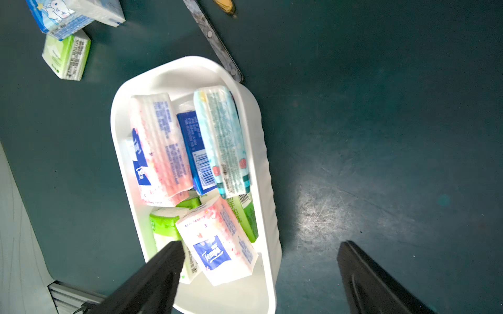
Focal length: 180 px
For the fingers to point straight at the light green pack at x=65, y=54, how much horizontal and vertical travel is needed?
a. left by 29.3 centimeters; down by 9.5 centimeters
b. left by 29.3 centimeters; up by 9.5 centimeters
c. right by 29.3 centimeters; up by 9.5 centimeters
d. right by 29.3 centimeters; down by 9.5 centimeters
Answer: b. left by 29.3 centimeters; up by 9.5 centimeters
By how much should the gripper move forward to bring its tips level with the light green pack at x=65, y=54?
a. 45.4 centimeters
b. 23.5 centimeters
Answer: b. 23.5 centimeters
